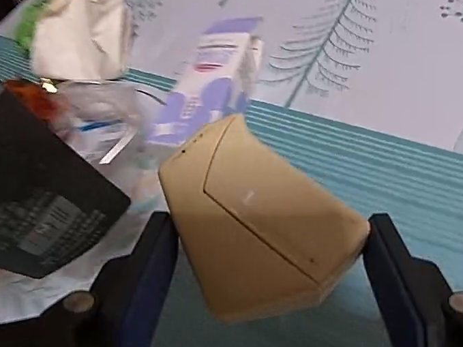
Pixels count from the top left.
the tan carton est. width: 0.042m
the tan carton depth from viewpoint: 0.107m
